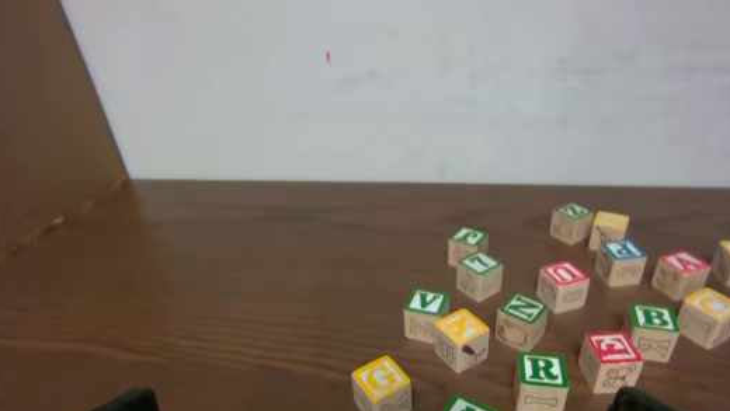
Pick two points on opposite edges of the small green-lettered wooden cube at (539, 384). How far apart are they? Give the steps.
True span ≈ 3.2 cm
Opposite edges: (516, 383), (567, 387)
Apparent span = √((567 − 516)² + (387 − 383)²) = 51 px
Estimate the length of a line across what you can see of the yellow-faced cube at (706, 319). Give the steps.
True span ≈ 4.2 cm
Opposite edges: (696, 342), (720, 293)
Apparent span = √((720 − 696)² + (342 − 293)²) = 55 px
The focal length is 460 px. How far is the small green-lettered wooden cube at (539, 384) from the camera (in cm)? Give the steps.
Depth = focal length × true span ÷ apparent span = 460 × 3.2 ÷ 51 = 28.9 cm
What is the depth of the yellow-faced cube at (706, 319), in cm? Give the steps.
Depth = focal length × true span ÷ apparent span = 460 × 4.2 ÷ 55 = 35.1 cm
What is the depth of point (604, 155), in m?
0.56
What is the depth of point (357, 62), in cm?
55.9
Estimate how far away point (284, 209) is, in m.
0.59
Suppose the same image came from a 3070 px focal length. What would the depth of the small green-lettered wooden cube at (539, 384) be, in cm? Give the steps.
Depth = focal length × true span ÷ apparent span = 3070 × 3.2 ÷ 51 = 192.6 cm
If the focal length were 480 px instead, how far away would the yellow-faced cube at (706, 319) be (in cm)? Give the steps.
Depth = focal length × true span ÷ apparent span = 480 × 4.2 ÷ 55 = 36.7 cm
